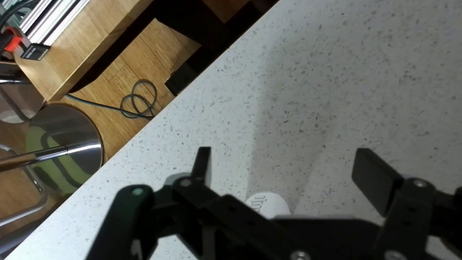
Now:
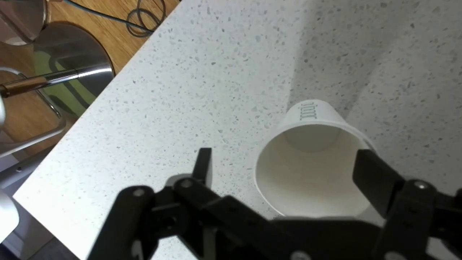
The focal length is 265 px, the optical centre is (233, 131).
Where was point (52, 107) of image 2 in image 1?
[35, 182]
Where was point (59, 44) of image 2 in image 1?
[54, 123]
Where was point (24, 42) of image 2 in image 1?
[21, 120]
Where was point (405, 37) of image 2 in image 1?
[323, 150]
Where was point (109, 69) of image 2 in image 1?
[99, 145]
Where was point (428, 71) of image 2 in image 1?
[346, 176]
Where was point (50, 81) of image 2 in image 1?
[39, 158]
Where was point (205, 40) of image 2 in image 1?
[171, 147]
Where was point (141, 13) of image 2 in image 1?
[135, 97]
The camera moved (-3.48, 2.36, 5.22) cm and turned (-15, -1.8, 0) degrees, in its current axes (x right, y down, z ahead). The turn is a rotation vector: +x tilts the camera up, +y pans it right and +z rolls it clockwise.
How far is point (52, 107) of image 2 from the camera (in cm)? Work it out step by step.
In image 1: (35, 182)
Lens distortion: small
With the camera's turn undone = (35, 182) rotated by (15, 1.8, 0) degrees = (51, 112)
Parallax in y = 112 − 107 = 5 px, too small to triangulate
Estimated depth ≈ 142.5 cm
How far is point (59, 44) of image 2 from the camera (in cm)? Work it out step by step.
In image 1: (54, 123)
Lens distortion: small
With the camera's turn undone = (54, 123) rotated by (15, 1.8, 0) degrees = (59, 52)
Parallax in y = 52 − 44 = 8 px, too small to triangulate
Estimated depth ≈ 128.2 cm
